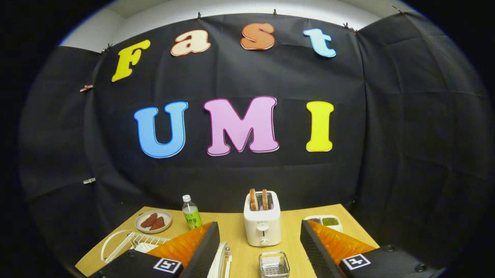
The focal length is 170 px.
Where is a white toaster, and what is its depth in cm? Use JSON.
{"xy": [262, 219], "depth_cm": 49.2}
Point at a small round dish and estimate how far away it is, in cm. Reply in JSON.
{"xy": [153, 221], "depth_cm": 63.9}
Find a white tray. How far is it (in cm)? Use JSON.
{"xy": [325, 220], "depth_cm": 62.8}
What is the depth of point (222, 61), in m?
0.700
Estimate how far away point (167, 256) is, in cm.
7.4
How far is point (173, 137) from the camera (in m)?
0.761
